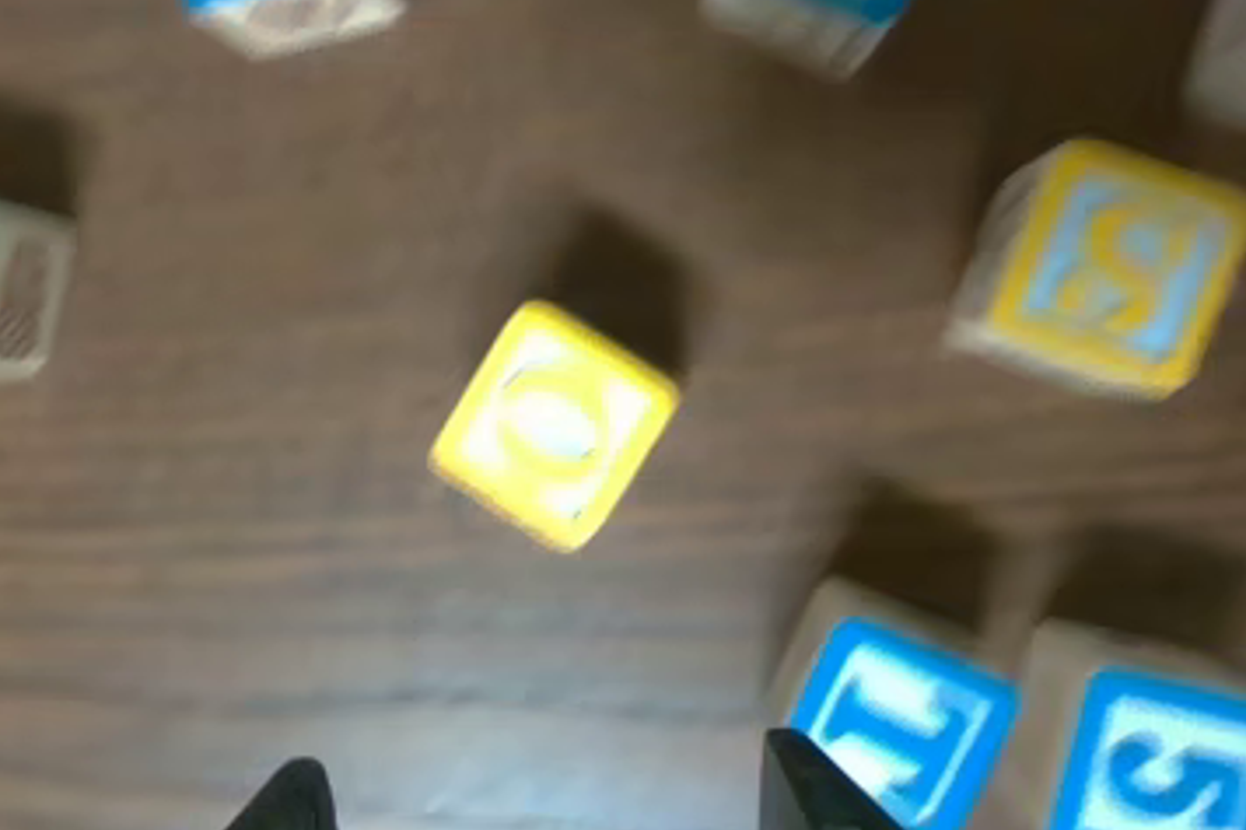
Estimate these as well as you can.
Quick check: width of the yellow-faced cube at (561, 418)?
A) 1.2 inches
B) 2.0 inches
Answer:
A
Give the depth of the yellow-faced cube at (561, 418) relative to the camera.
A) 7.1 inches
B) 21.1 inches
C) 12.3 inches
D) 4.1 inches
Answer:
A
